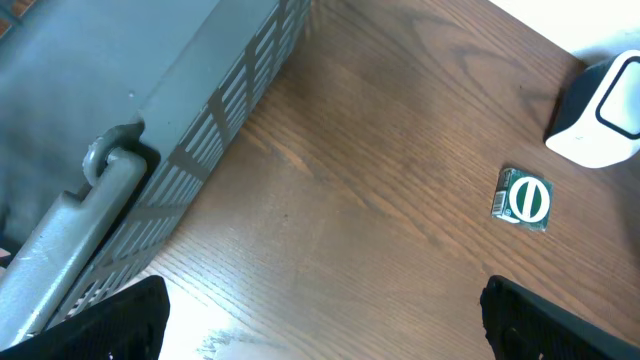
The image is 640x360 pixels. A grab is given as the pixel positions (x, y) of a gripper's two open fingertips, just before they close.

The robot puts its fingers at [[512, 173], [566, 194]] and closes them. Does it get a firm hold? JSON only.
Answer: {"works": false, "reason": "finger_hits_object"}

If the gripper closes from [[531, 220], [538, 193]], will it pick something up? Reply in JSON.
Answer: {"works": false, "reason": "too_narrow"}

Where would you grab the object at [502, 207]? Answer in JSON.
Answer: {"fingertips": [[506, 231], [522, 169]]}

